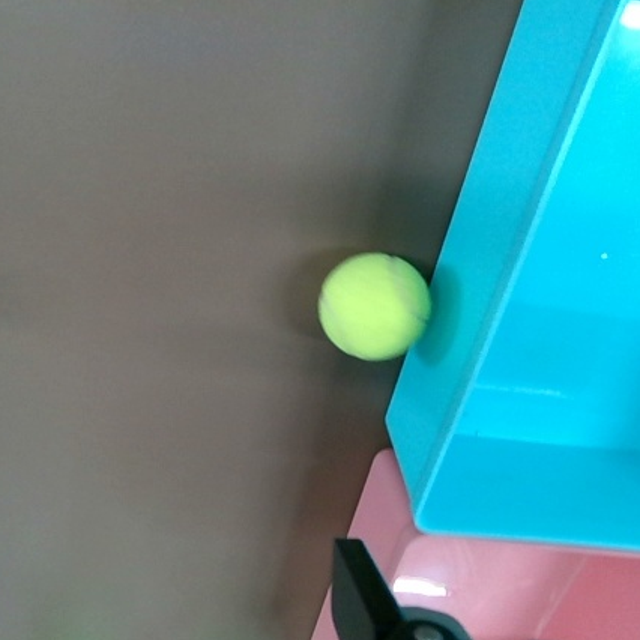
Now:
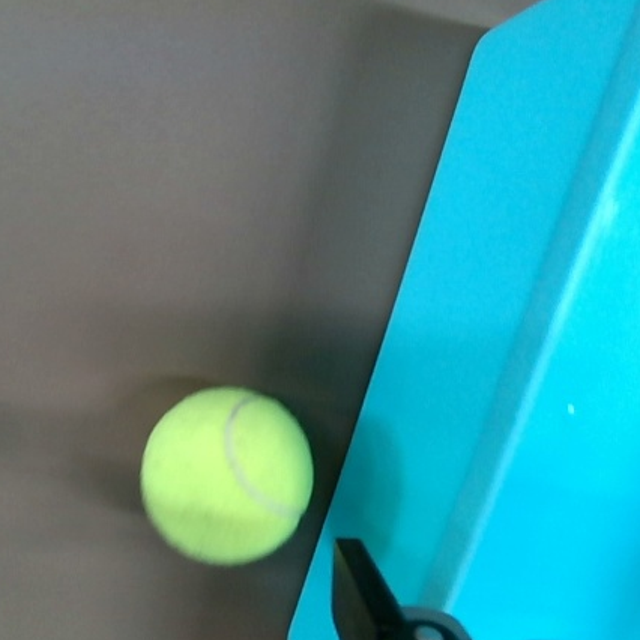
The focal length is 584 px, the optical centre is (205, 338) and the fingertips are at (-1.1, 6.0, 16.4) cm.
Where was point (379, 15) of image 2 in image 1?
out of view
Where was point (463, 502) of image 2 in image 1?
[486, 321]
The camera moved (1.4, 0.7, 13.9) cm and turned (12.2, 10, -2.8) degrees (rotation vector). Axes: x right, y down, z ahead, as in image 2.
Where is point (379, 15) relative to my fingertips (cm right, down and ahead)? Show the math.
Same point in image 1: out of view, so can't triangulate
Depth ≈ 22.5 cm
Right of the camera ≈ 6.8 cm
Down from the camera ≈ -12.6 cm
Offset = (right, down, depth) − fingertips = (6.8, -12.6, 22.5) − (-1.1, 6.0, 16.4) = (7.9, -18.6, 6.1) cm
Between the fingers? no
